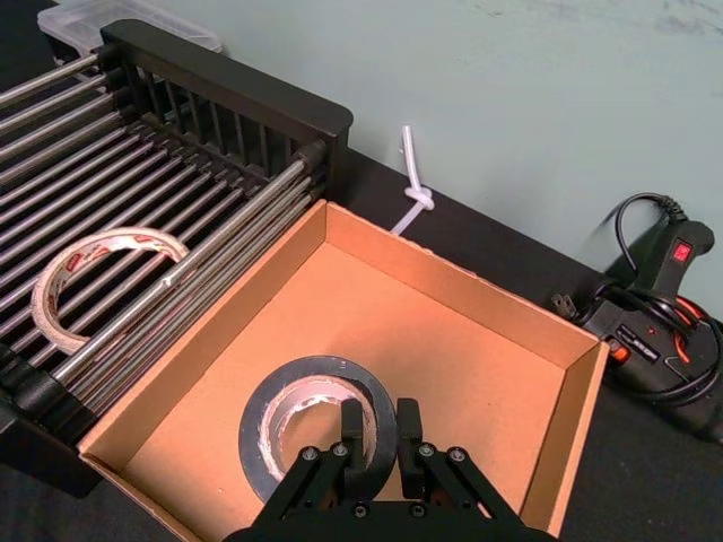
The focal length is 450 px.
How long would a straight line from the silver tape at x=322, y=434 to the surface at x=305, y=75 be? 298 millimetres
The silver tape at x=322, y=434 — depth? 245 millimetres
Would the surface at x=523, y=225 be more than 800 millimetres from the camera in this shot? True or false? False
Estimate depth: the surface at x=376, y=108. 363 millimetres
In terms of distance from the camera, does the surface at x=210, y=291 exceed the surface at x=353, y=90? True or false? False
